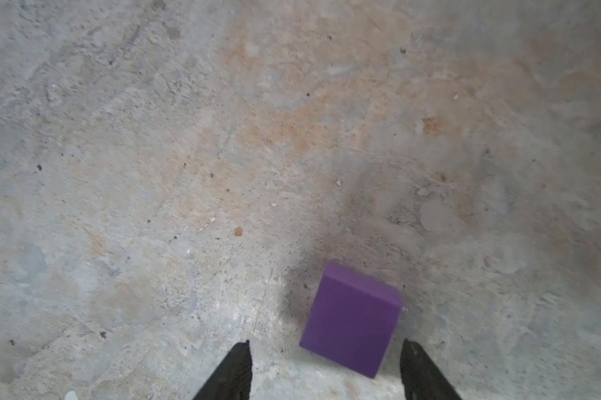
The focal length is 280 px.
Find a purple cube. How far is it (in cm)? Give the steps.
Pixel: (354, 311)
Endpoints: (313, 302), (391, 336)
Size in the image = √((391 − 313)² + (336 − 302)²) = 85 px
Actual size ≈ 3.0 cm
Depth = focal length × actual size ÷ size in the image = 280 × 3.0 ÷ 85 = 9.9 cm
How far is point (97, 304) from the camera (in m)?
0.131
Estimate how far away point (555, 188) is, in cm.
10.4
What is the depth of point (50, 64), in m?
0.126
